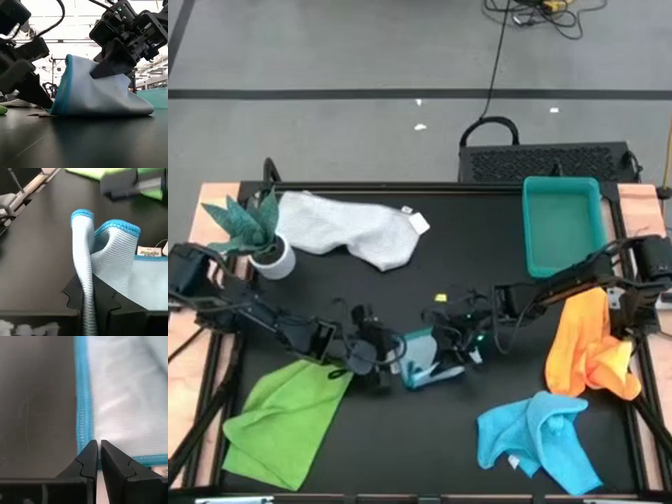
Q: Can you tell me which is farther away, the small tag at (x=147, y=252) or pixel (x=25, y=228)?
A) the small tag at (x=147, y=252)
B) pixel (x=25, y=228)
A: B
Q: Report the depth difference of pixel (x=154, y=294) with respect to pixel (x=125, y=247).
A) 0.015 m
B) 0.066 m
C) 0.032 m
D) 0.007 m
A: C
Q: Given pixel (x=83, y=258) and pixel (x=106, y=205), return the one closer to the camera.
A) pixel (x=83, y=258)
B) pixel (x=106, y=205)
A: A
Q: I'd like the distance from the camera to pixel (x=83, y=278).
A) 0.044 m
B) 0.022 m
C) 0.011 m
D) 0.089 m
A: D
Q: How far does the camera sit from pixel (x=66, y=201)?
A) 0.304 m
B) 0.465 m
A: A
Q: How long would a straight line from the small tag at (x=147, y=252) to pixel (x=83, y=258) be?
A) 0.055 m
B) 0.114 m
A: B
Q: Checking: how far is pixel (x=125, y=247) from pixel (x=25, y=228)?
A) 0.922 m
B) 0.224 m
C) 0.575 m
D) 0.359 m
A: B
